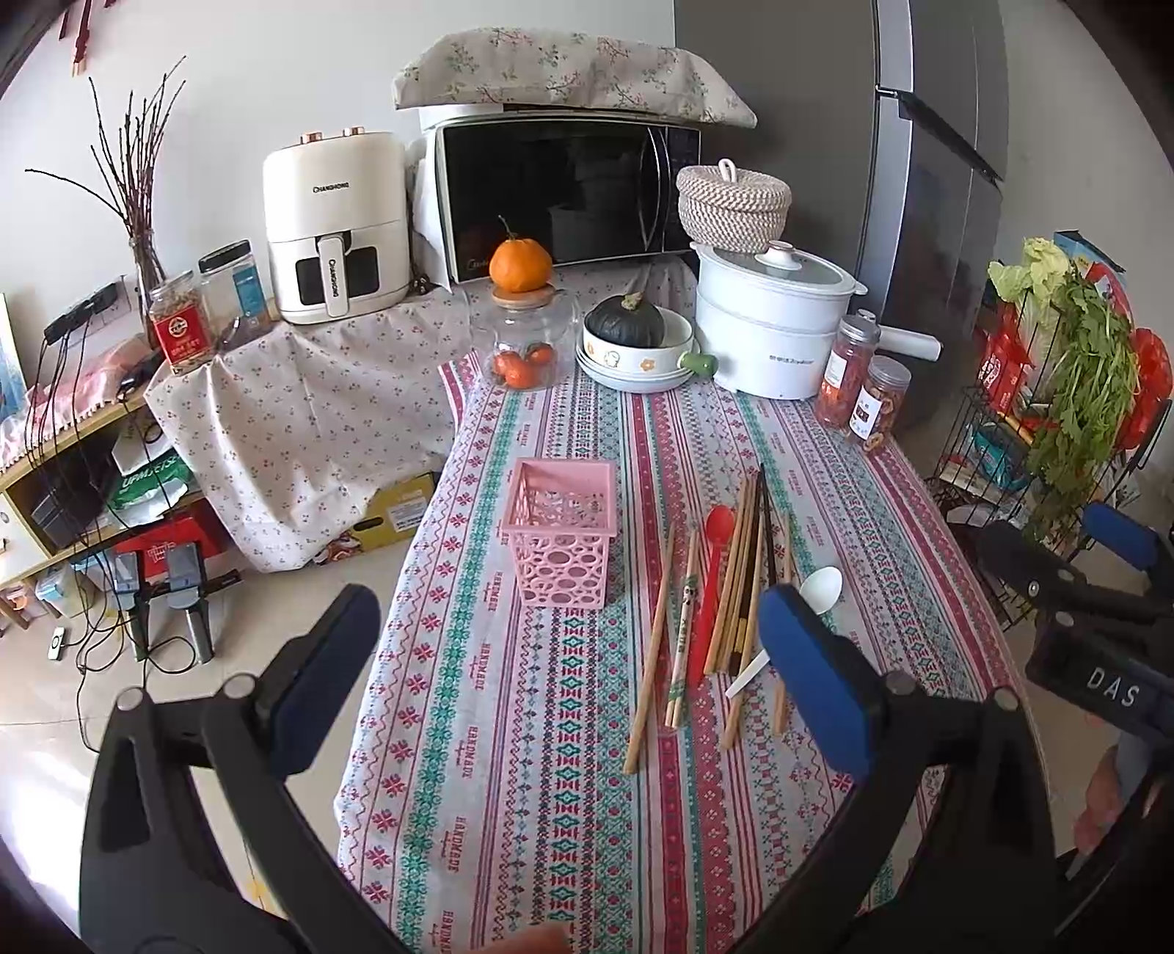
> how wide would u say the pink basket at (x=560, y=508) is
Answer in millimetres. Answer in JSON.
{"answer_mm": 73}
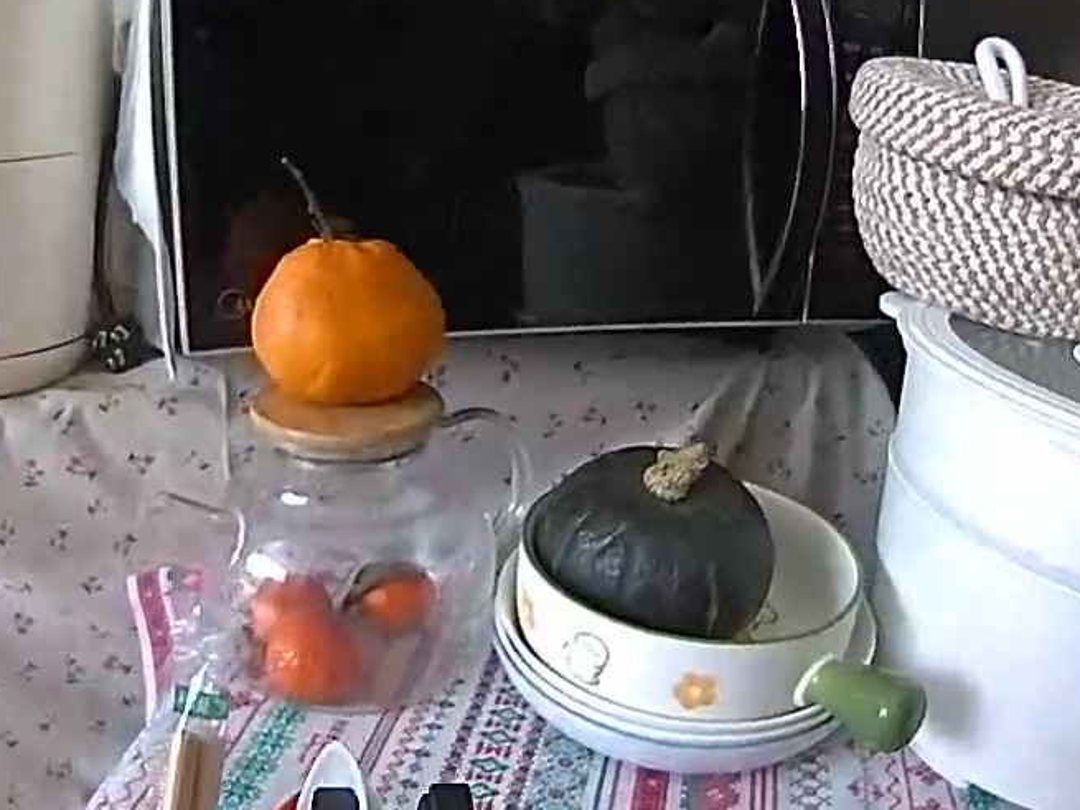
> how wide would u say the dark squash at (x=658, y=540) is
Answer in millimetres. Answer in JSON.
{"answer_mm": 71}
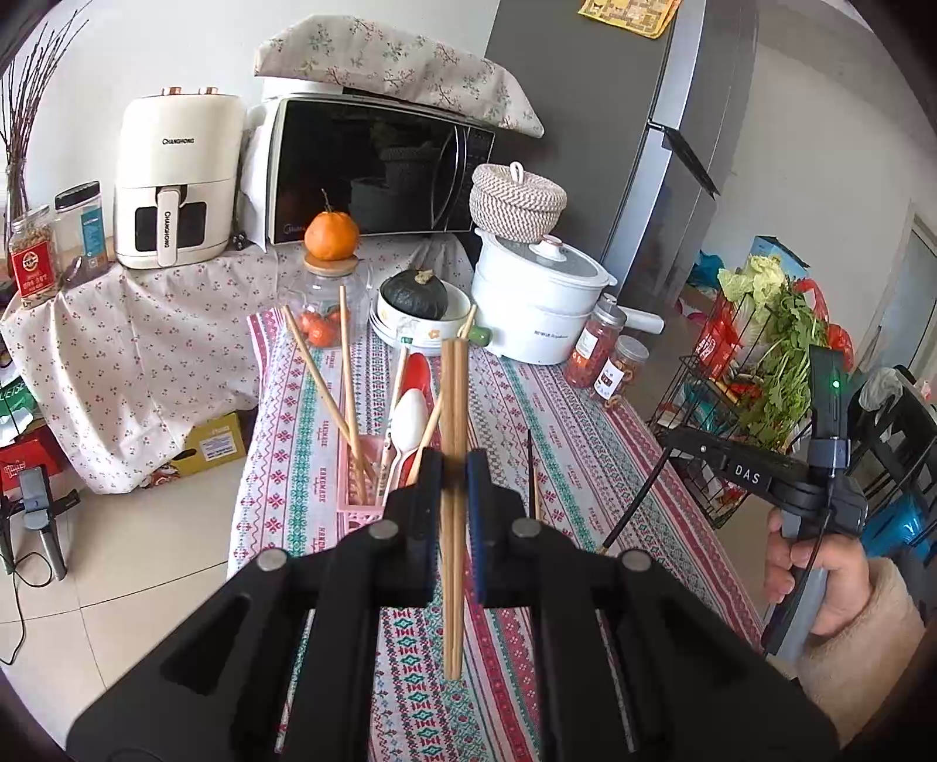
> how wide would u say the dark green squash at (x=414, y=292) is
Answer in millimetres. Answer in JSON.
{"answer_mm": 99}
